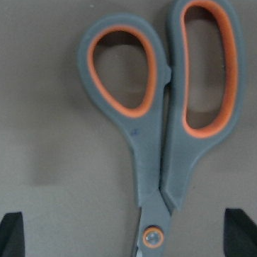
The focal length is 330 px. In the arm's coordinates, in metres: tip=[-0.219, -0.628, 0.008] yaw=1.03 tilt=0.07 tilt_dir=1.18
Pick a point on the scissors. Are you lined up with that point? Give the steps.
Scissors: pixel (151, 156)
Going straight down, the gripper lands at: (118, 208)
Error right in the image ≈ 0.016 m
Error up in the image ≈ 0.030 m
Image right, in the arm's axes = (cos(yaw), sin(yaw)) = (cos(1.03), sin(1.03)) = (0.515, 0.857)
Image up, in the arm's axes = (-sin(yaw), cos(yaw)) = (-0.857, 0.515)
Move = error right * image right + error up * image up = 0.016 * (0.515, 0.857) + 0.030 * (-0.857, 0.515) = (-0.017, 0.029) m
Goal = tip + move = (-0.219, -0.628) + (-0.017, 0.029) = (-0.236, -0.599) m
Distance to move = sqrt((-0.017)^2 + 0.029^2) = 0.034 m
Lined up (within 0.02 m)? 0.034 >= 0.02, so no
